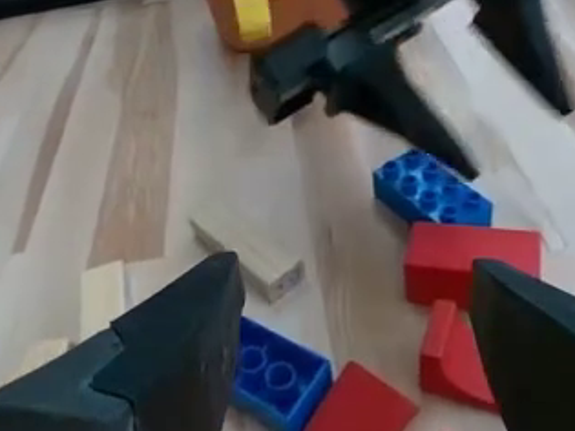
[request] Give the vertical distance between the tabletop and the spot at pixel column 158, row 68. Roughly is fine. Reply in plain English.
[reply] Its height is 0 mm.
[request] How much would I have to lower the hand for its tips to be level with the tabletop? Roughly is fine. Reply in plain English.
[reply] The drop is 160 mm.
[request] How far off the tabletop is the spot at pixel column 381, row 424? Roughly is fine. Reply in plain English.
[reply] Its height is 15 mm.
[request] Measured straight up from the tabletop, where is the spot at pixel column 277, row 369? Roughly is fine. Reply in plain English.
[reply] It's 20 mm up.
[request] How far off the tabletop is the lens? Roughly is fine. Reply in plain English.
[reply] The camera is at 247 mm.
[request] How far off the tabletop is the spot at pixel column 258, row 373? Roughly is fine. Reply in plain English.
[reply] Its height is 20 mm.
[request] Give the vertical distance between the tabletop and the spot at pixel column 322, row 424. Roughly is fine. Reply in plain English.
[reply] Its height is 15 mm.
